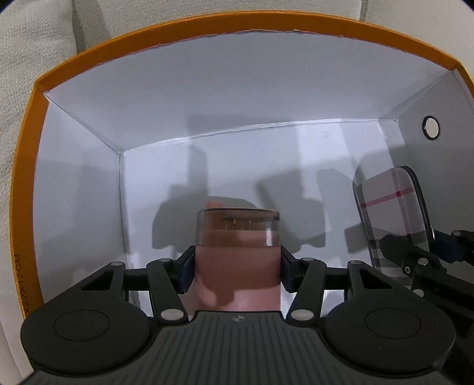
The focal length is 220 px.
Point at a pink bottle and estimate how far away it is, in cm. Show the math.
Position in the image: (237, 242)
Opposite edges: (195, 258), (280, 259)
Size in pixels = √((280 - 195)² + (259 - 258)²) = 85 px
Actual size ≈ 4.6 cm
Distance from the camera = focal length · actual size / size in pixels = 220 · 4.6 / 85 = 11.9 cm
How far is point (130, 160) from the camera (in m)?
0.173
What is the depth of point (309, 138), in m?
0.183
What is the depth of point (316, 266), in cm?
9.4
